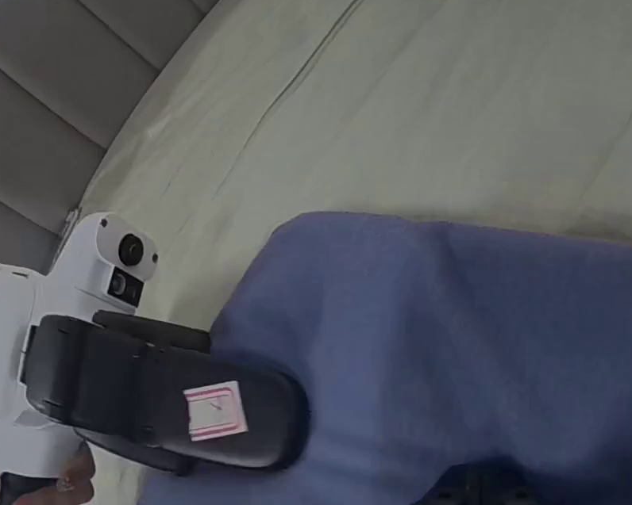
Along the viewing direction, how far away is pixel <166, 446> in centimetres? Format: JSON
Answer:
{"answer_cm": 14.5}
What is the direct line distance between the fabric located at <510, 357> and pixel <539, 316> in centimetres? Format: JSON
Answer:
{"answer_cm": 1.4}
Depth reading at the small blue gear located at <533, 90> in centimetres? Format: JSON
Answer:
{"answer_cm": null}
